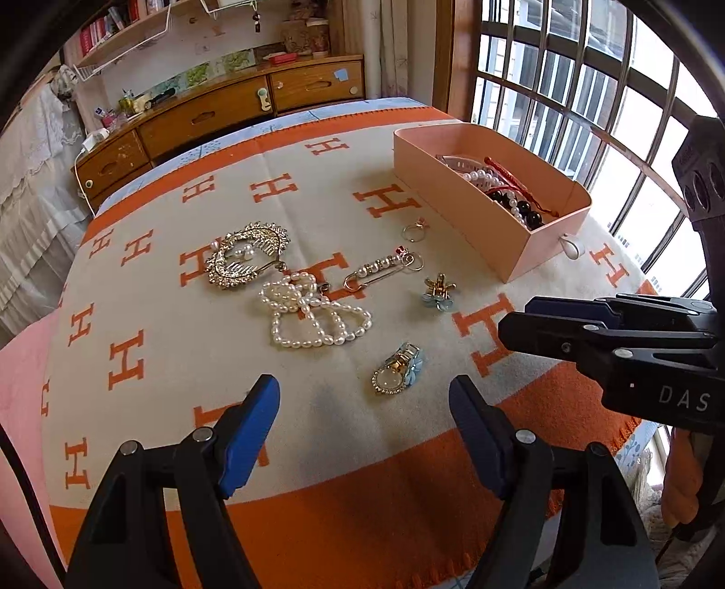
**What's the distance to the blue flower clip at x=399, y=369 from the camera position, in cm?**
~15.1 centimeters

**Report the depth value at the blanket at x=172, y=345. In cm, please.**
~16.8 centimeters

**I'd like the real length of the blue flower clip at x=399, y=369, please. In cm, please.**
~3.4 centimeters

